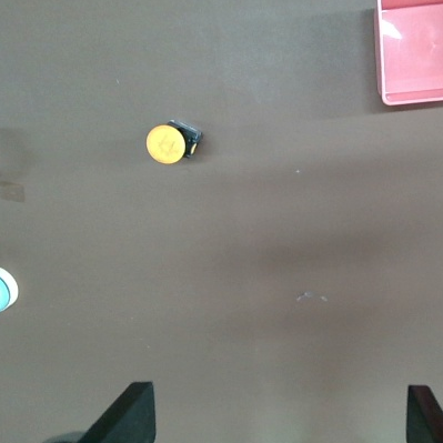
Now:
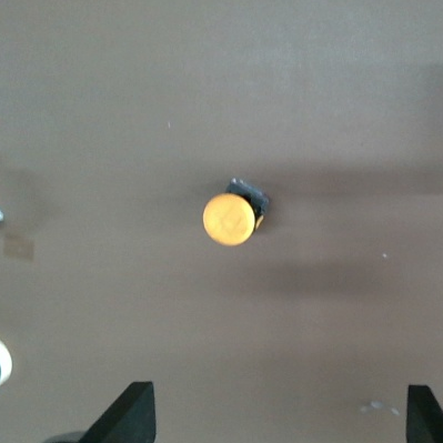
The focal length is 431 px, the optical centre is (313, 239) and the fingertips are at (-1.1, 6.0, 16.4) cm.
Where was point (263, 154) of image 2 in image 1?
[193, 98]
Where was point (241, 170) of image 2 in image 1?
[177, 112]
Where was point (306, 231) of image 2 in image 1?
[233, 158]
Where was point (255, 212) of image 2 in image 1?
[188, 140]
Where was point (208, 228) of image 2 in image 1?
[151, 152]
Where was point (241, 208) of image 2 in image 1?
[174, 134]
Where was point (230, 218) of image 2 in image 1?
[166, 142]
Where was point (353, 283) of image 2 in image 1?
[276, 197]
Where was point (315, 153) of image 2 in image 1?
[233, 94]
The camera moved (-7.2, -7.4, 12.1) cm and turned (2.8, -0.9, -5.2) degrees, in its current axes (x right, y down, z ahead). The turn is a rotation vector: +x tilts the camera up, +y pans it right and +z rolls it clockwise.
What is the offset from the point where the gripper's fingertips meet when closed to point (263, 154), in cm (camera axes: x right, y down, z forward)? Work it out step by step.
In image 1: (193, 98)
Lens distortion: small
Corrected for the turn = (193, 98) rotated by (-2.8, 0.9, 5.2) degrees = (214, 112)
Shift in x = 214 − 263 = -49 px
Pixels from centre = 214 − 313 = -99 px
Depth = (focal length × move right − pixels from centre × move ahead) ÷ shift = (431 × (-7.2) − (-99) × 12.1) ÷ (-49) = (-3103.2 − (-1197.9)) ÷ (-49) = -1905.3 ÷ (-49) = 38.9 cm
Right of the camera = (x − centre x) × depth ÷ focal length = (263 − 313) × 38.9 ÷ 431 = -4.5 cm
Down from the camera = (y − centre y) × depth ÷ focal length = (154 − 239) × 38.9 ÷ 431 = -7.7 cm
Offset = (right, down, depth) − fingertips = (-4.5, -7.7, 38.9) − (-1.1, 6.0, 16.4) = (-3.4, -13.7, 22.5) cm
If I closed now, would that point be between the fingertips? no
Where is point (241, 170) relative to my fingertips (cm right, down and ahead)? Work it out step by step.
In image 1: (177, 112)
Lens distortion: small
Corrected for the turn = (177, 112) rotated by (-2.8, 0.9, 5.2) degrees = (197, 124)
Shift in y = 124 − 170 = -46 px
Pixels from centre = 124 − 239 = -115 px
Depth = (focal length × move down − pixels from centre × move ahead) ÷ shift = (431 × (-7.4) − (-115) × 12.1) ÷ (-46) = (-3189.4 − (-1391.5)) ÷ (-46) = -1797.9 ÷ (-46) = 39.1 cm
Right of the camera = (x − centre x) × depth ÷ focal length = (241 − 313) × 39.1 ÷ 431 = -6.5 cm
Down from the camera = (y − centre y) × depth ÷ focal length = (170 − 239) × 39.1 ÷ 431 = -6.3 cm
Offset = (right, down, depth) − fingertips = (-6.5, -6.3, 39.1) − (-1.1, 6.0, 16.4) = (-5.4, -12.3, 22.7) cm
If I closed now, would that point be between the fingertips? no
